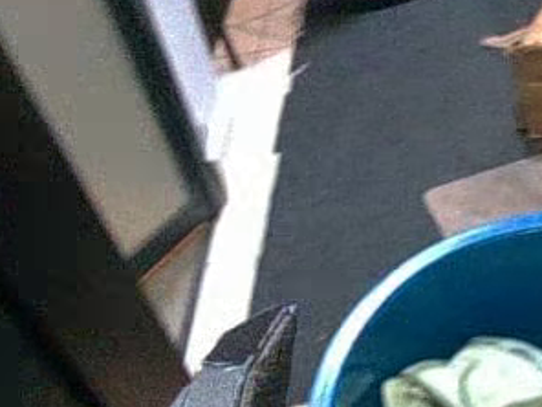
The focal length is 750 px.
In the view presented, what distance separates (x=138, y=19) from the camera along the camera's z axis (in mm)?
1113

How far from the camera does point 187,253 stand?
125.5 centimetres

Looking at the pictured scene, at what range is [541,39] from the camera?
3.758 ft

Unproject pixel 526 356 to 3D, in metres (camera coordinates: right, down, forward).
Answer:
(0.158, 0.095, 0.445)

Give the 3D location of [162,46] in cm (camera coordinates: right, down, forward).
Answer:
(-15.5, -23.0, 115.7)

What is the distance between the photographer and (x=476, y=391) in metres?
0.425

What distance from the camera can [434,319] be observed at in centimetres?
46.6

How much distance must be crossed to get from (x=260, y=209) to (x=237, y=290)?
178 mm

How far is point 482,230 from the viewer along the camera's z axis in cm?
46.1

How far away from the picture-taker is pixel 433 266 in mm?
452

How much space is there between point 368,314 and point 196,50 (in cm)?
94.1

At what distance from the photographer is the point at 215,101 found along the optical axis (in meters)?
1.356

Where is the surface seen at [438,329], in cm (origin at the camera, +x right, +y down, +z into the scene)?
(10.8, 8.1, 47.0)

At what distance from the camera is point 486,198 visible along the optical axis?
3.849ft

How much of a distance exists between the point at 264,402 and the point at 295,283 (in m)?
1.059

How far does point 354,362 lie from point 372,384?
0.029m

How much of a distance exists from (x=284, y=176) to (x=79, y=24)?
17.24 inches
